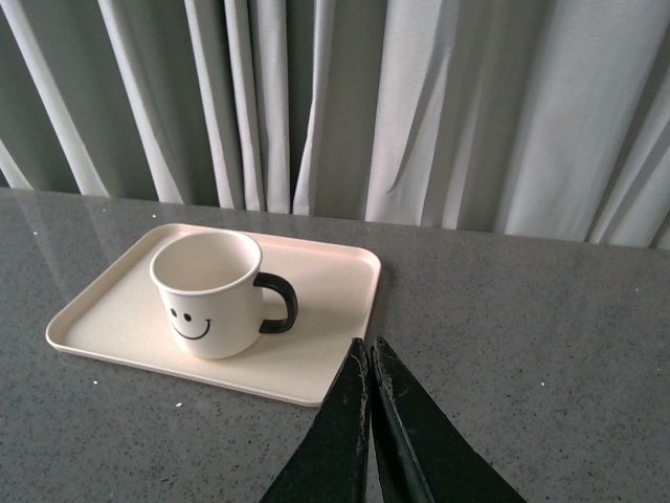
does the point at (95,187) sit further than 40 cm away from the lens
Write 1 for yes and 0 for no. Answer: 1
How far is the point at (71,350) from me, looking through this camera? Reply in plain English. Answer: From the lens, the point at (71,350) is about 37.9 cm away.
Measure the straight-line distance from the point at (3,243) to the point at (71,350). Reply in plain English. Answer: Taking depth into account, the point at (3,243) and the point at (71,350) are 28.0 cm apart.
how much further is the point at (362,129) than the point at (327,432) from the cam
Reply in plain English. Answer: The point at (362,129) is farther from the camera than the point at (327,432) by 46.2 cm.
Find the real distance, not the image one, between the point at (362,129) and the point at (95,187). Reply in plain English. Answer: The actual distance between the point at (362,129) and the point at (95,187) is close to 43.2 cm.
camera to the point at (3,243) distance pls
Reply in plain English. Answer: The picture puts the point at (3,243) at a depth of 54.7 cm.
